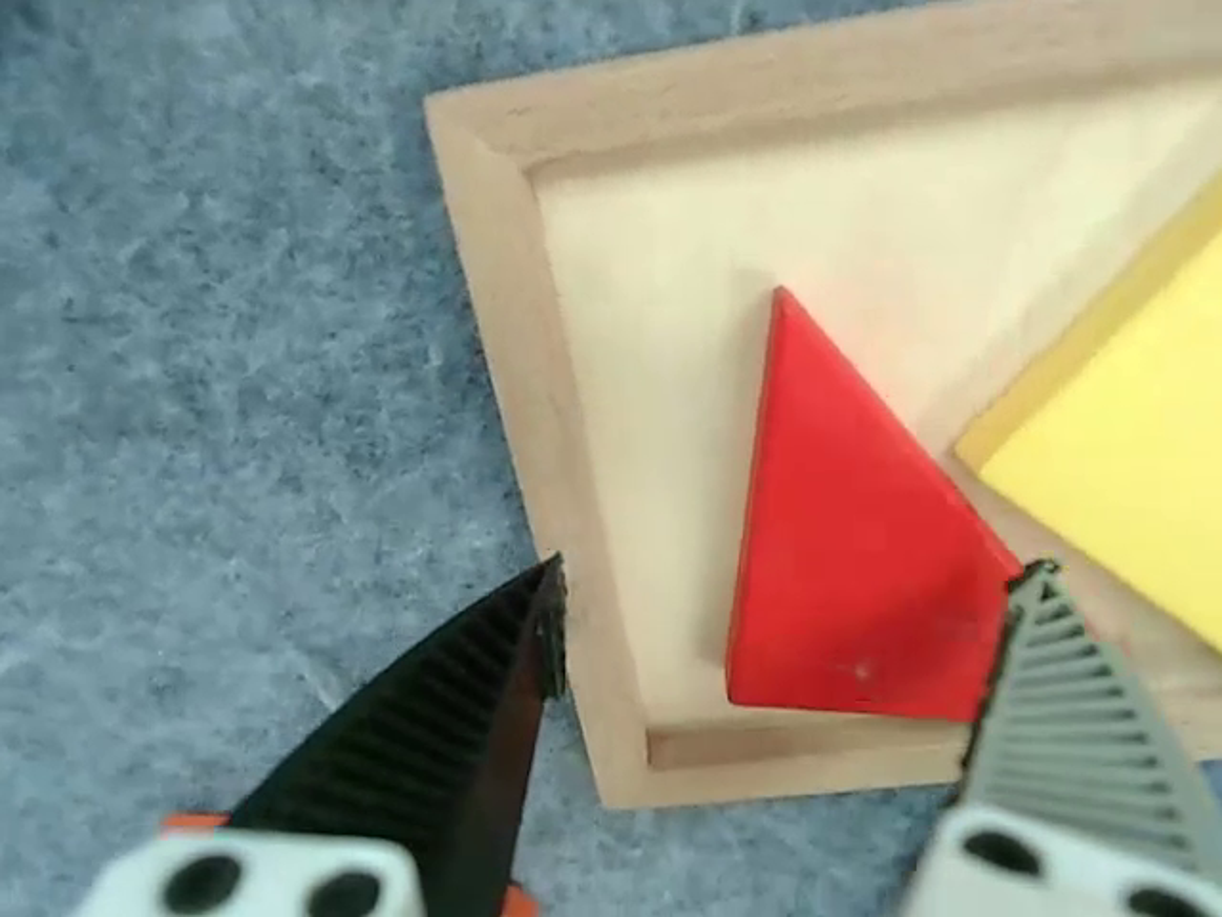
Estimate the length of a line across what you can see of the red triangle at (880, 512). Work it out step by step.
Physical size ≈ 3.5 cm
Edges: (748, 495), (988, 527)
Apparent size = √((988 - 748)² + (527 - 495)²) = 242 px
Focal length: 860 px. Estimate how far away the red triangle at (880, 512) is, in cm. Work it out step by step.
Distance = focal length × physical size / apparent size = 860 × 3.5 / 242 = 12.4 cm
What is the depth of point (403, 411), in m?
0.130
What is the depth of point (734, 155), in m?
0.110
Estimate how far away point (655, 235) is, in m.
0.115
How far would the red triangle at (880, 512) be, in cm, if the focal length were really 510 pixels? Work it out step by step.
Distance = focal length × physical size / apparent size = 510 × 3.5 / 242 = 7.4 cm
